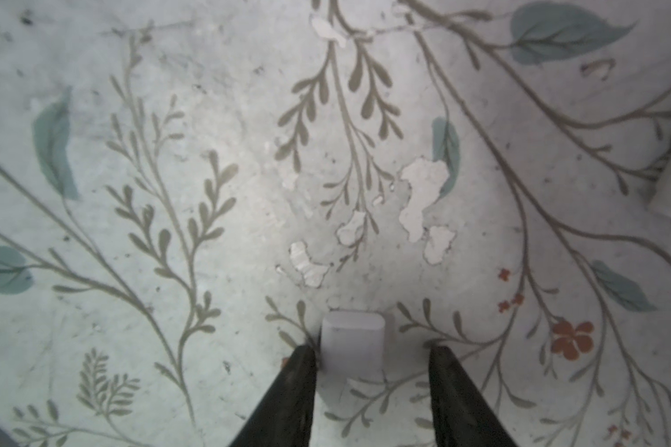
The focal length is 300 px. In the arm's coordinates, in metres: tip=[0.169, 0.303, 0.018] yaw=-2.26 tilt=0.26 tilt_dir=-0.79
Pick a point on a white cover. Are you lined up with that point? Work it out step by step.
White cover: at (353, 342)
Spot straight below the gripper: (374, 365)
Offset right in the image ≈ -0.006 m
Offset up in the image ≈ 0.009 m
Image right, in the arm's axes = (cos(yaw), sin(yaw)) = (cos(-2.26), sin(-2.26)) = (-0.636, -0.772)
Image up, in the arm's axes = (-sin(yaw), cos(yaw)) = (0.772, -0.636)
Move = offset right * image right + offset up * image up = -0.006 * (-0.636, -0.772) + 0.009 * (0.772, -0.636) = (0.011, -0.001) m
Goal = tip + move = (0.169, 0.303) + (0.011, -0.001) = (0.180, 0.302) m
Distance to move = sqrt(0.011^2 + (-0.001)^2) = 0.011 m
Lined up (within 0.02 m)? 0.011 < 0.02, so yes
